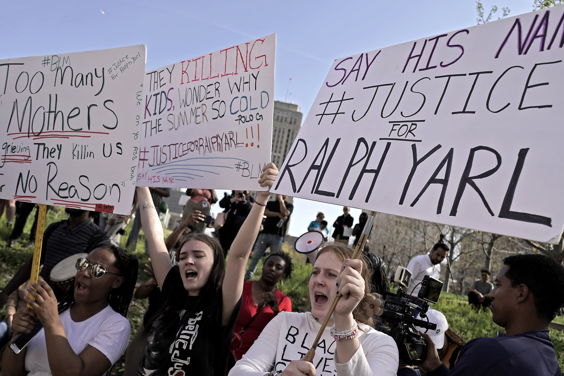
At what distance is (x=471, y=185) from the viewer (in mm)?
1705

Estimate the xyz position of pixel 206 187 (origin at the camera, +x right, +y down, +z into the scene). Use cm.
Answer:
(-54, -1, 318)

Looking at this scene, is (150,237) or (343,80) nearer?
(343,80)

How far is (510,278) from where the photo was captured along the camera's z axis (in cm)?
215

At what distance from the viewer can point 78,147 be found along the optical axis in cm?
319

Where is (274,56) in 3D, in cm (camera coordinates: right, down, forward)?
(-5, -91, 306)

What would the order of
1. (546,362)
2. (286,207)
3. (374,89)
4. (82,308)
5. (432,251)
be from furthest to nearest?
(286,207), (432,251), (82,308), (374,89), (546,362)

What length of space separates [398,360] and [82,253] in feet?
9.03

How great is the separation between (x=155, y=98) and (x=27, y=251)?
6.05 meters

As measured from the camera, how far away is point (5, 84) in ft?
11.9

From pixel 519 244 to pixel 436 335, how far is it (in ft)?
69.1

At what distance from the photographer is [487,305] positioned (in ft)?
34.3

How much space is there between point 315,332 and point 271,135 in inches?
54.0

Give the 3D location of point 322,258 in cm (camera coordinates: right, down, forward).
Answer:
(22, 38, 230)

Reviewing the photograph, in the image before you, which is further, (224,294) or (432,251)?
(432,251)

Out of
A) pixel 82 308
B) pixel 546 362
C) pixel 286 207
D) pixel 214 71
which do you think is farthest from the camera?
pixel 286 207

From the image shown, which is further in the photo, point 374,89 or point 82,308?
point 82,308

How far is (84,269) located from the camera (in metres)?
2.78

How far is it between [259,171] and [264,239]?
5285mm

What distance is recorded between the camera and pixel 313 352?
173 cm

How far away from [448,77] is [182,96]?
2.32 m

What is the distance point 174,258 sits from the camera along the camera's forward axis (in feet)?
17.1

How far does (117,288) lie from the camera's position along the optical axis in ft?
10.0
